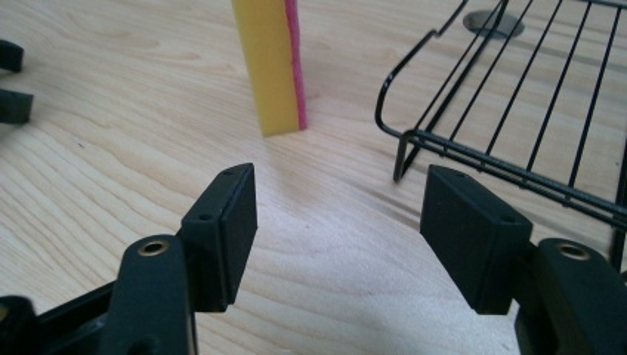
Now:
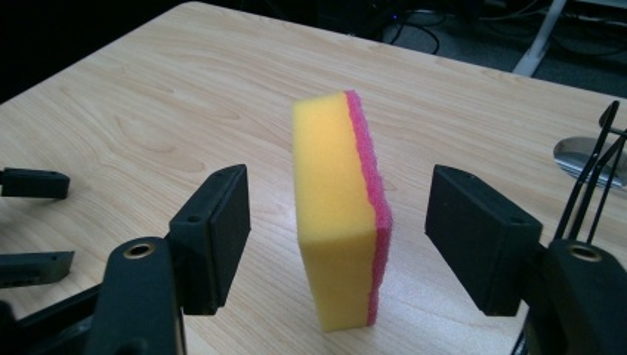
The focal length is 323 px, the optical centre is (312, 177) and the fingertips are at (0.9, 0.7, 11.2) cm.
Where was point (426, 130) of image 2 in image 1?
[359, 11]
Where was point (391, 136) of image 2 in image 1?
[329, 16]
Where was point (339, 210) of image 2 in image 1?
out of view
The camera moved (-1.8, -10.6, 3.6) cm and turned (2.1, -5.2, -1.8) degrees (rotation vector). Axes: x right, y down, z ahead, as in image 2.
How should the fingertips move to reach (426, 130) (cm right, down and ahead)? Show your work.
Same point in image 1: (359, 11)
Lens distortion: small
With the camera's turn undone = (359, 11) rotated by (-2.1, 5.2, 1.8) degrees = (393, 25)
Shift in y = 25 − 130 = -105 px
Pixels from centre = 25 − 177 = -152 px
Depth = (focal length × move down − pixels from centre × move ahead) ÷ shift = (323 × (-10.6) − (-152) × 3.6) ÷ (-105) = (-3423.8 − (-547.2)) ÷ (-105) = -2876.6 ÷ (-105) = 27.4 cm
Right of the camera = (x − centre x) × depth ÷ focal length = (426 − 312) × 27.4 ÷ 323 = 9.7 cm
Down from the camera = (y − centre y) × depth ÷ focal length = (130 − 177) × 27.4 ÷ 323 = -4.0 cm
Offset = (right, down, depth) − fingertips = (9.7, -4.0, 27.4) − (0.9, 0.7, 11.2) = (8.8, -4.7, 16.2) cm
Between the fingers? no
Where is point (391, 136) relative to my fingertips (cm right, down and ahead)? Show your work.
Same point in image 1: (329, 16)
Lens distortion: small
With the camera's turn undone = (329, 16) rotated by (-2.1, 5.2, 1.8) degrees = (363, 30)
Shift in y = 30 − 136 = -106 px
Pixels from centre = 30 − 177 = -147 px
Depth = (focal length × move down − pixels from centre × move ahead) ÷ shift = (323 × (-10.6) − (-147) × 3.6) ÷ (-106) = (-3423.8 − (-529.2)) ÷ (-106) = -2894.6 ÷ (-106) = 27.3 cm
Right of the camera = (x − centre x) × depth ÷ focal length = (391 − 312) × 27.3 ÷ 323 = 6.7 cm
Down from the camera = (y − centre y) × depth ÷ focal length = (136 − 177) × 27.3 ÷ 323 = -3.5 cm
Offset = (right, down, depth) − fingertips = (6.7, -3.5, 27.3) − (0.9, 0.7, 11.2) = (5.8, -4.2, 16.1) cm
Between the fingers? no
